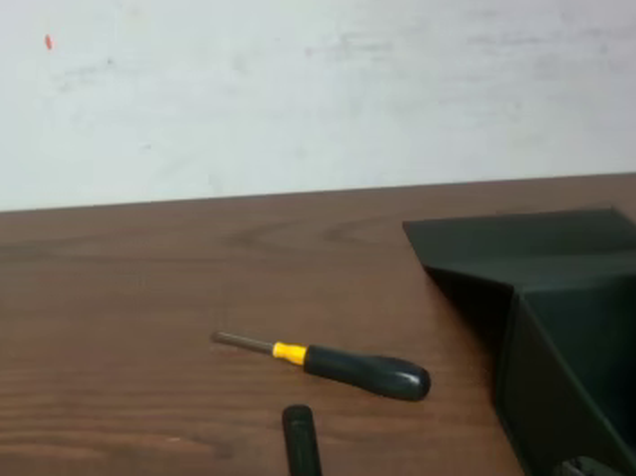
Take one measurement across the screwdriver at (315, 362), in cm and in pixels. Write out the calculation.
Actual span ~ 14.7 cm
Edge pixels: (216, 342), (430, 385)
Apparent span = sqrt((430 - 216)**2 + (385 - 342)**2) = 218 px
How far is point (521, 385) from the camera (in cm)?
30.0
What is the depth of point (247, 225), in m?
0.563
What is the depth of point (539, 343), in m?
0.275
